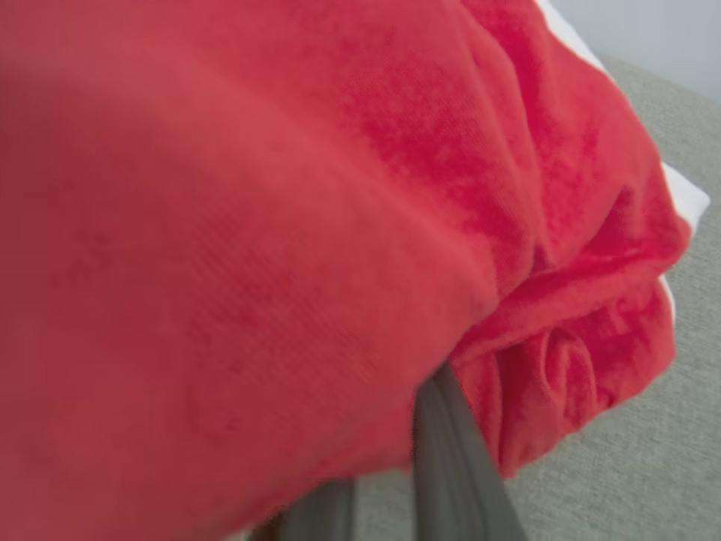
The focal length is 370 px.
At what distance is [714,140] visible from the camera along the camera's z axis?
145 mm

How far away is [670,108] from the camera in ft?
0.503

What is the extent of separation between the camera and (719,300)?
114mm

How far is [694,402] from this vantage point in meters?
0.102

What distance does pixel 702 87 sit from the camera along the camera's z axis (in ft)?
0.538

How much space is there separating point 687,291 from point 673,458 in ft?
0.179

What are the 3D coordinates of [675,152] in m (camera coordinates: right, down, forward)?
(0.131, -0.049, 0.140)

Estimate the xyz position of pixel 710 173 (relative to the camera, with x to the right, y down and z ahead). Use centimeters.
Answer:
(14.2, -3.9, 13.6)

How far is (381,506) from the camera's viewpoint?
100 millimetres

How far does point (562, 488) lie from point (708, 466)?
44 mm

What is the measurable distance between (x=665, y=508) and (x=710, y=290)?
2.84 inches

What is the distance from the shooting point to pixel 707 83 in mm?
165

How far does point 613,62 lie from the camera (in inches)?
6.74

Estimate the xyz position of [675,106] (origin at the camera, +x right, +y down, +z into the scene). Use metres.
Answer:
(0.145, -0.076, 0.154)

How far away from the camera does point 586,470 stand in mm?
97

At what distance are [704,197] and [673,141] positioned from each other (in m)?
0.030
